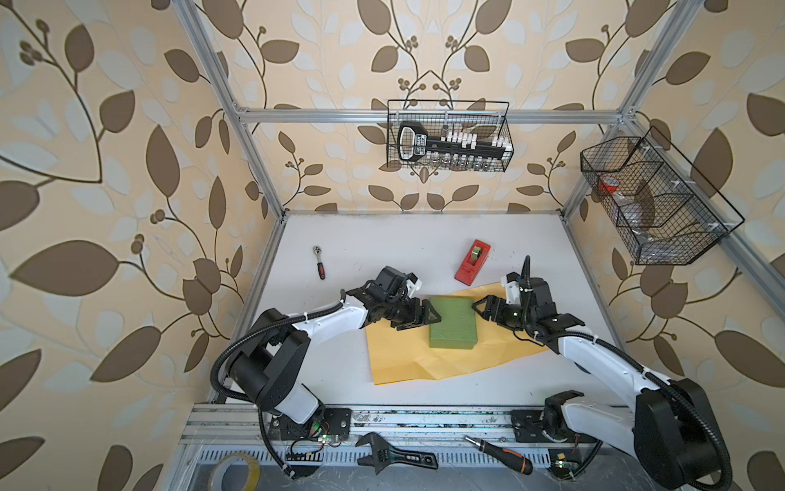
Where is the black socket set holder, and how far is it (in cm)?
(414, 142), 85.3 cm
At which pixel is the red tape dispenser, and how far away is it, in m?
(475, 258), 1.016 m
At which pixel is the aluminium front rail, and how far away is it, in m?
(442, 432), 0.744 m
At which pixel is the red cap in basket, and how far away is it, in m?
(608, 183), 0.897 m
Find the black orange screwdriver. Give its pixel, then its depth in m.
(505, 456), 0.693 m
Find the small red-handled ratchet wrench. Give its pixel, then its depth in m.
(317, 250), 1.091 m
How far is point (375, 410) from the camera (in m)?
0.784
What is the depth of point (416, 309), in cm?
76.0
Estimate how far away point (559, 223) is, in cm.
119.5
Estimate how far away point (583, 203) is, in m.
1.178
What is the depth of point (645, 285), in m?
0.880
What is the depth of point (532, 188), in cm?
117.1
